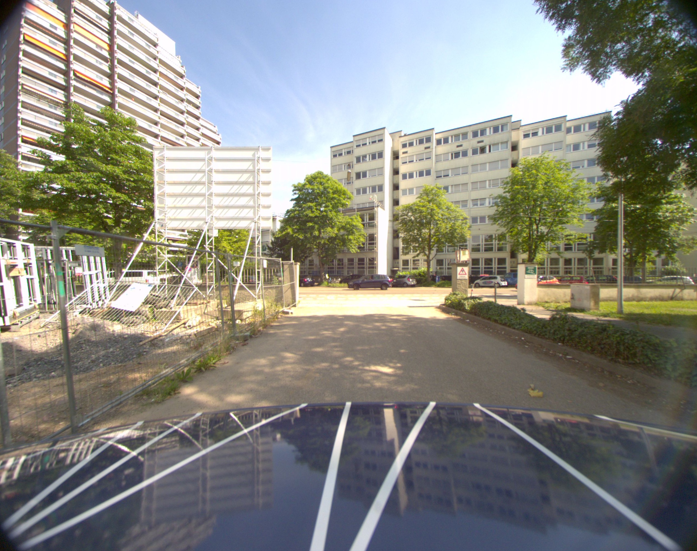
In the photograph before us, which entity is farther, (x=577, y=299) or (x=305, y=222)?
(x=305, y=222)

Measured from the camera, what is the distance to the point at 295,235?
27.4m

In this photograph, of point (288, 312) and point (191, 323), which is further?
point (288, 312)

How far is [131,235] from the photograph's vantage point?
15.0 meters

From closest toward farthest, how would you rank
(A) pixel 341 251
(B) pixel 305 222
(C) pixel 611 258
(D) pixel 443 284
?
(D) pixel 443 284 → (B) pixel 305 222 → (A) pixel 341 251 → (C) pixel 611 258

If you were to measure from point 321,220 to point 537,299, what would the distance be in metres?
21.9

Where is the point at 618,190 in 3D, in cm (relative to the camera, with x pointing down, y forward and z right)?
(-186, 549, 595)

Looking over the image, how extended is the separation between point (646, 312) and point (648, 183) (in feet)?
22.7

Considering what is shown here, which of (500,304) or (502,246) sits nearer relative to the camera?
(500,304)

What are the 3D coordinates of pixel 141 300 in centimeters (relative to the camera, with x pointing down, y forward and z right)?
(82, 803, -667)

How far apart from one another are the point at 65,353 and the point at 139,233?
13.6m

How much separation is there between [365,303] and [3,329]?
1319cm

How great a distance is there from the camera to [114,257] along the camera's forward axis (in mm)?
2867

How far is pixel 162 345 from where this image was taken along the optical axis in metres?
6.05

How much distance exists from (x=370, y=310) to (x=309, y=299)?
702cm

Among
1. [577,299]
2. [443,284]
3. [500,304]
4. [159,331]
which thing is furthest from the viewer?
[443,284]

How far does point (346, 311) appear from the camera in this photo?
10562 millimetres

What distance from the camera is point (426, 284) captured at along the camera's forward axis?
31504mm

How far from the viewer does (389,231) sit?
43196 millimetres

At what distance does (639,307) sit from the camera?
10160 millimetres

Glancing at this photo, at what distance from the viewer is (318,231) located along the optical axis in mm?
27943

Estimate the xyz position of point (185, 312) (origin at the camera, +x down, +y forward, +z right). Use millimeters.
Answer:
(1239, 8289, -5434)

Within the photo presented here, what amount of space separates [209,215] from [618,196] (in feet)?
42.3
